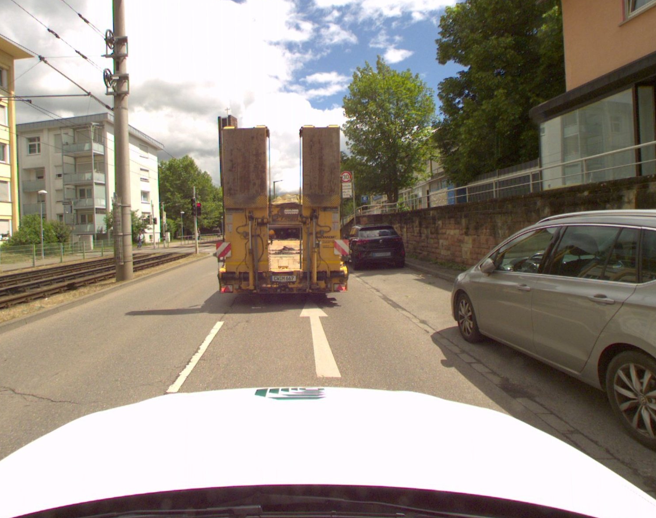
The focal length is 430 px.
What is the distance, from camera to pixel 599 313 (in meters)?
3.47

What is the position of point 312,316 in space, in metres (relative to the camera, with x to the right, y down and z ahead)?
(-0.33, 0.97, 7.56)

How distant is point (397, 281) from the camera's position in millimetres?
11677

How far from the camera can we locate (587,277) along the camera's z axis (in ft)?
12.1

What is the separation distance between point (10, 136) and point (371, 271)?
28.4 m

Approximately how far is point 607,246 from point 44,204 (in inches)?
2144

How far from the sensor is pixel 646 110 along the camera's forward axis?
401 inches

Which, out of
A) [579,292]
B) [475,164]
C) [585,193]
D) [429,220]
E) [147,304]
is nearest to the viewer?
[579,292]

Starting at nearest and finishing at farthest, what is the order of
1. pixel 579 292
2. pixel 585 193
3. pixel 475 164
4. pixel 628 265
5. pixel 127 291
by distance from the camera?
pixel 628 265 → pixel 579 292 → pixel 585 193 → pixel 127 291 → pixel 475 164

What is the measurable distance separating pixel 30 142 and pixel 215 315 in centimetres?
5015

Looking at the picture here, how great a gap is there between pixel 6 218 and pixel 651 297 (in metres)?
34.5

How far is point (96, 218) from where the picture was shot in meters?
41.2

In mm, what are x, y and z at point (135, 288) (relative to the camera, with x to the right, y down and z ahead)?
(-5136, 753, 10858)

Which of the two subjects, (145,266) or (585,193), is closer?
(585,193)

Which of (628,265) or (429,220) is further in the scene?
(429,220)

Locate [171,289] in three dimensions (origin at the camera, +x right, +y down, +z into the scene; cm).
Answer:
(-407, 76, 1068)

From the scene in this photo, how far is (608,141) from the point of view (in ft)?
36.2

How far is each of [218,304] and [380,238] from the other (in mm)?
7551

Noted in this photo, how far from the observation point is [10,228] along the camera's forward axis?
90.6 feet

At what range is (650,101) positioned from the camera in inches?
403

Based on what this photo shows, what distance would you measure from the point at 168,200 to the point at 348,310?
192ft

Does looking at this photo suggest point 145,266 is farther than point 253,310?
Yes

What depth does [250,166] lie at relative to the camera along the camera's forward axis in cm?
797
